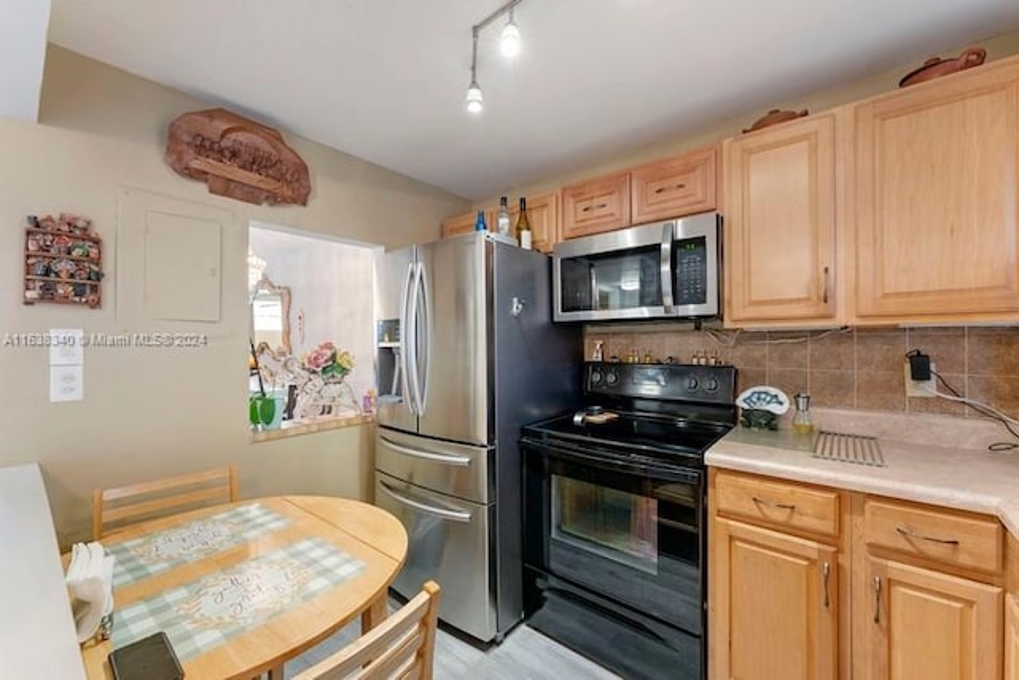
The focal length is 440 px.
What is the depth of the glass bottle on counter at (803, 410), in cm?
188.0
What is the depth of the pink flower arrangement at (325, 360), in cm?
249.0
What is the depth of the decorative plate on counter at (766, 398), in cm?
194.9
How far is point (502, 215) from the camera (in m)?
2.431
